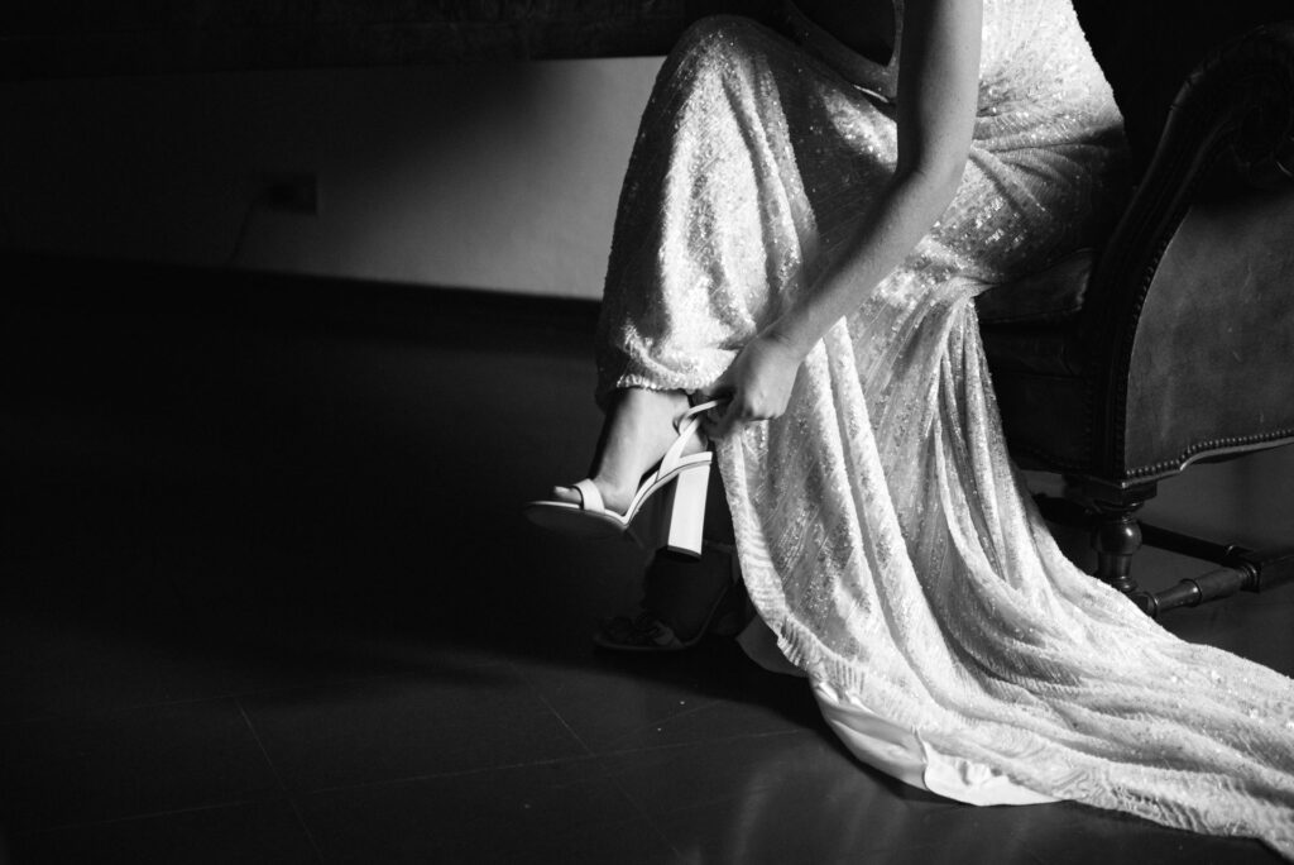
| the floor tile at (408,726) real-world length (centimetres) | 29 |
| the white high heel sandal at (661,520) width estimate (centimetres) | 7 |
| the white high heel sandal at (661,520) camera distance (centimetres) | 232 |
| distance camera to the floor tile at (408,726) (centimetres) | 218 |
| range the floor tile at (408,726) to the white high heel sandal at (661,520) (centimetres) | 34 |
